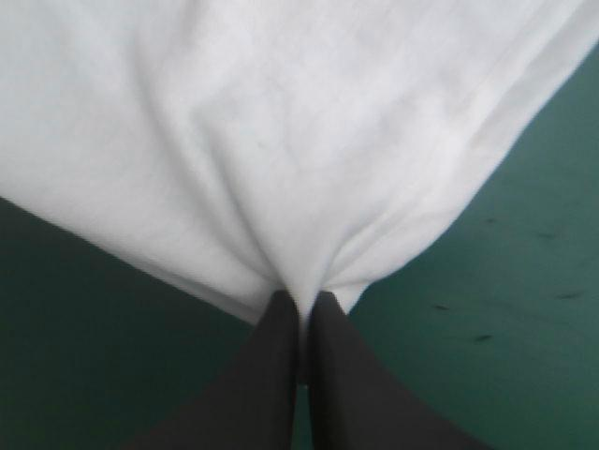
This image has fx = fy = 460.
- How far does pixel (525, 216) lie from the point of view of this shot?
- 15.1 cm
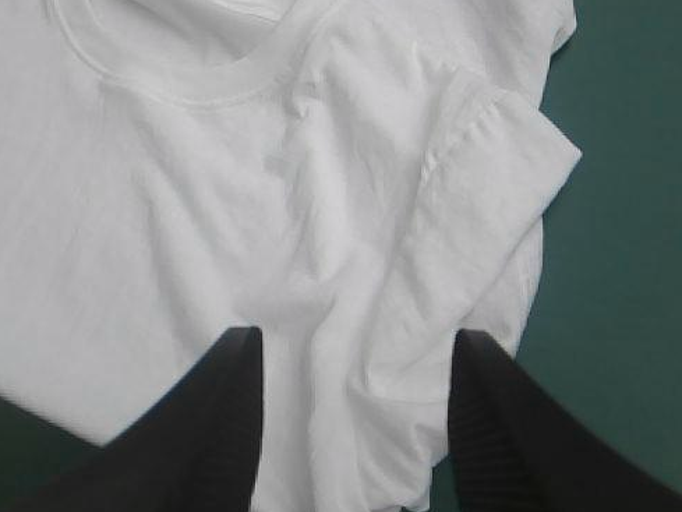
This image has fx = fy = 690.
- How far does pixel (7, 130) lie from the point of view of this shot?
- 37.5 cm
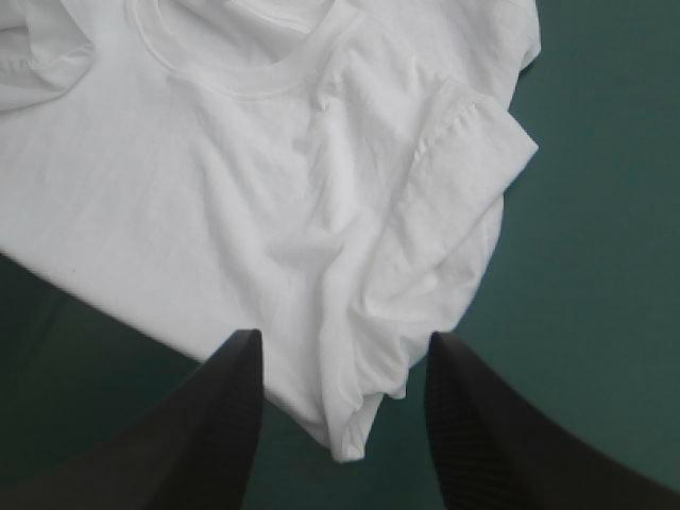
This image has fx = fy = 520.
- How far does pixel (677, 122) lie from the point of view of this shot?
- 33.4 cm
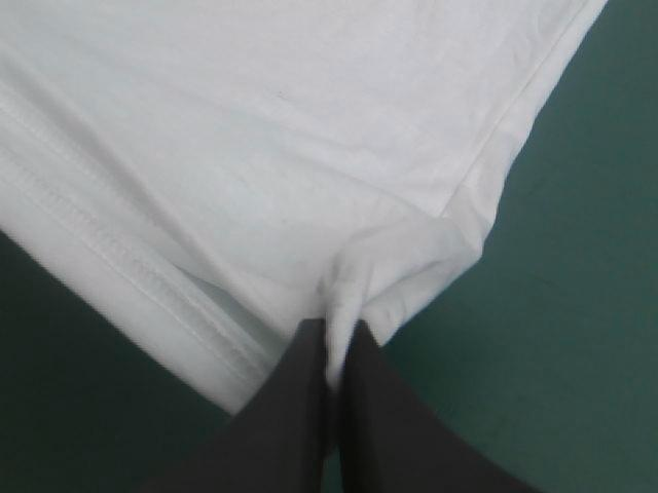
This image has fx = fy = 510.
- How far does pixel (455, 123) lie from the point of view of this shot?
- 24.2 cm
